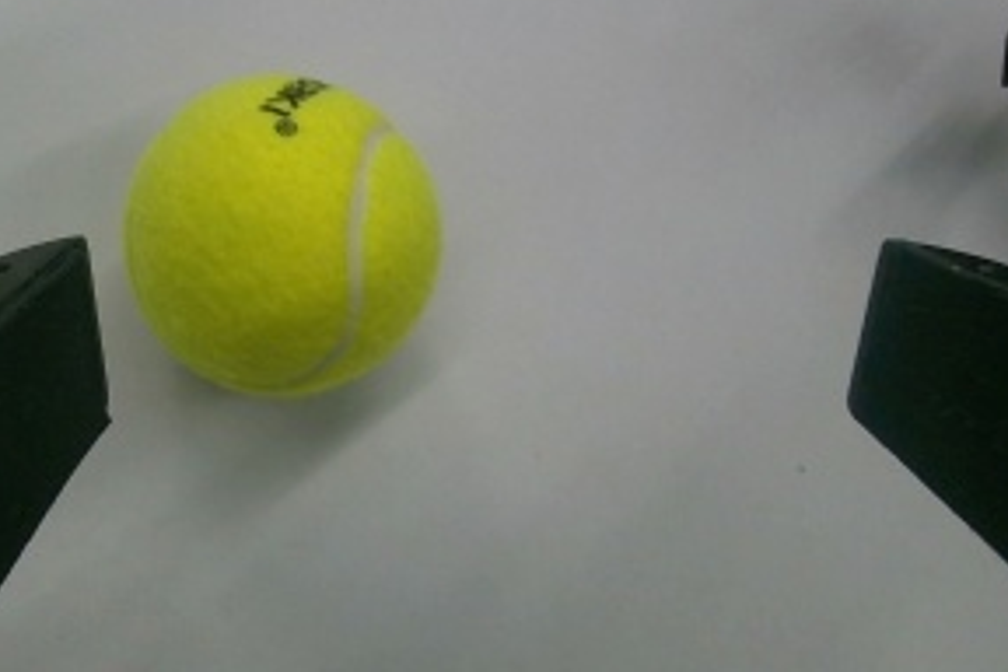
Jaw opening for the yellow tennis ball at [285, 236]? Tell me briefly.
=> Something like 6.0 cm.
